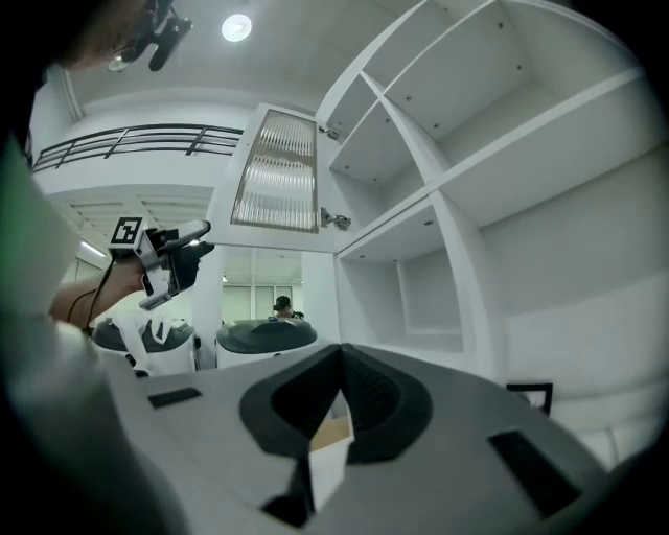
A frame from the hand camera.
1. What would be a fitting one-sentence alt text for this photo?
A wide-angle gripper view looks up at empty white shelves and a ribbed-glass door, with a second hand-held device at the left.
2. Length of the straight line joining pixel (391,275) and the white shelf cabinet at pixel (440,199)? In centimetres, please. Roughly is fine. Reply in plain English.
About 32 cm.
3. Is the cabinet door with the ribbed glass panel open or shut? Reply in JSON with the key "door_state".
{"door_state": "open"}
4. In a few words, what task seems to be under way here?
Possibly placing an item in a cabinet
